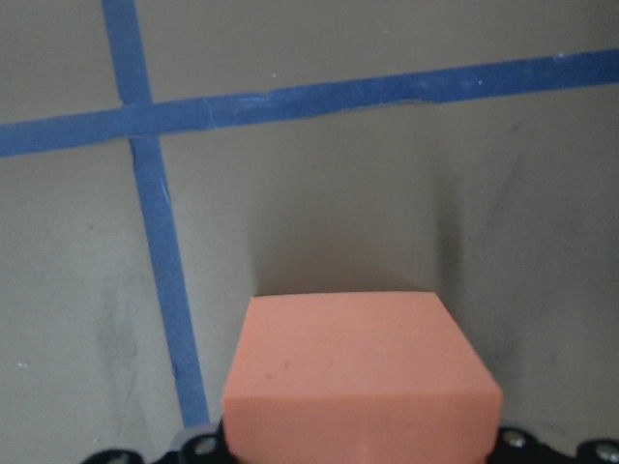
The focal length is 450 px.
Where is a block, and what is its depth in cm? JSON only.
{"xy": [372, 377], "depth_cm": 10.5}
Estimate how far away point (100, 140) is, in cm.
14.3
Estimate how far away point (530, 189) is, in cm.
14.4
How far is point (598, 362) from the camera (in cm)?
15.7
